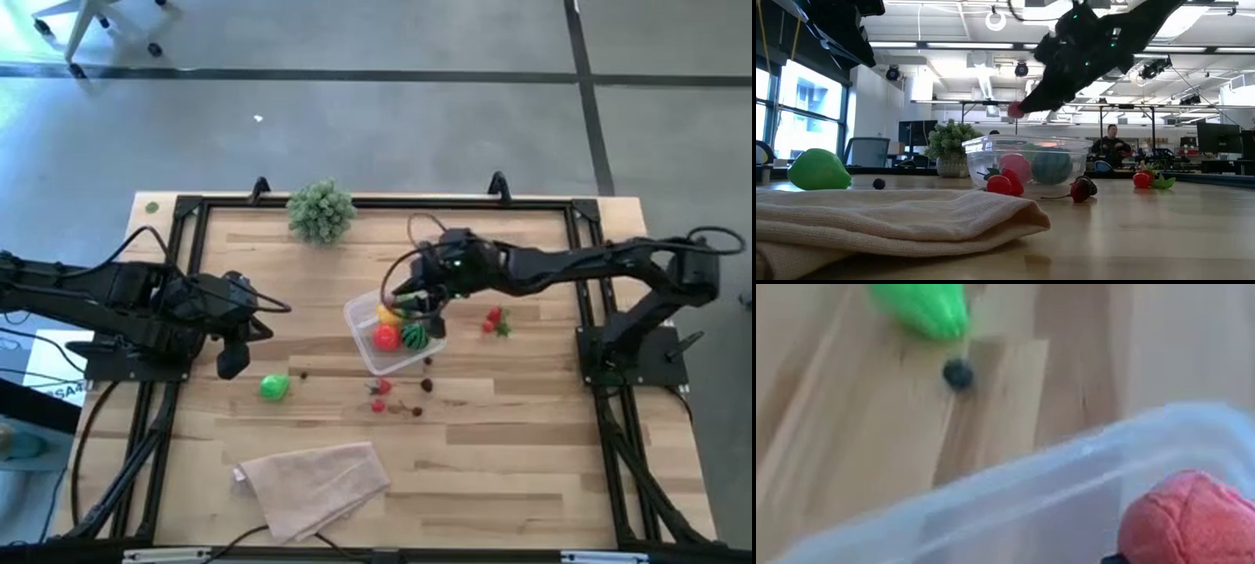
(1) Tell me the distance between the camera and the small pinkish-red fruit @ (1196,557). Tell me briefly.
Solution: 9.7 centimeters or so.
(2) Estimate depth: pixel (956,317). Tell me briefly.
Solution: Depth: 35.4 centimeters.
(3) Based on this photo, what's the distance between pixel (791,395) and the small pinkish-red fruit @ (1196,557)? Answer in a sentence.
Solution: It comes to 30.1 centimeters.
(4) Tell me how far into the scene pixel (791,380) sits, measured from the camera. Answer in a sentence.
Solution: I'd estimate 36.9 centimeters.
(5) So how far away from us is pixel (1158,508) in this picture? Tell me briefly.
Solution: Estimated at 10.4 centimeters.
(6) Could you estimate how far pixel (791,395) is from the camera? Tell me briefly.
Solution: Around 36.1 centimeters.
